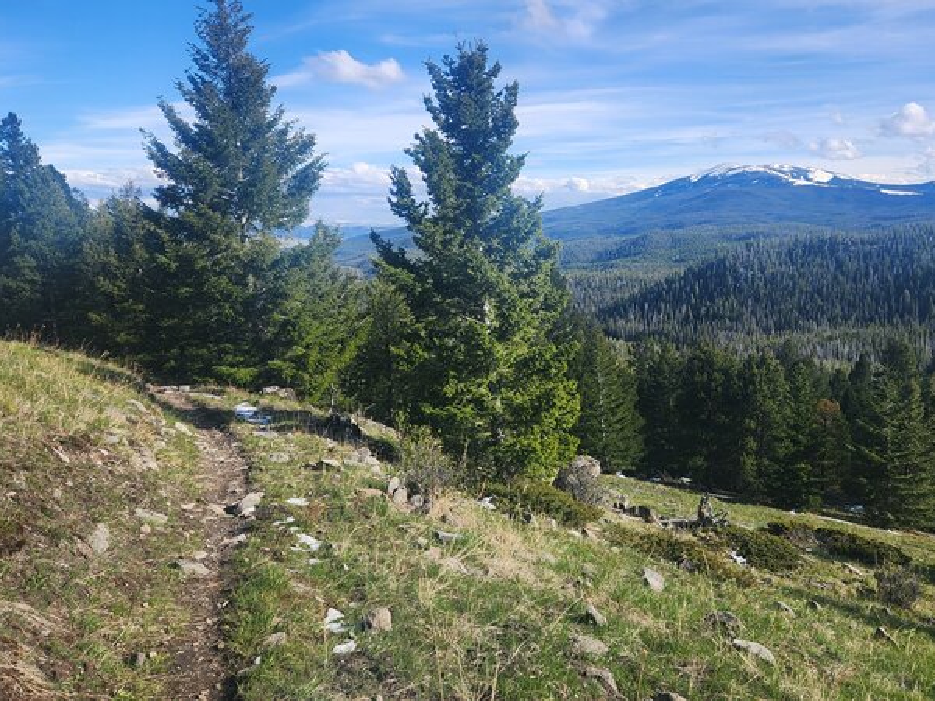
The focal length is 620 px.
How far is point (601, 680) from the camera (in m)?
5.61
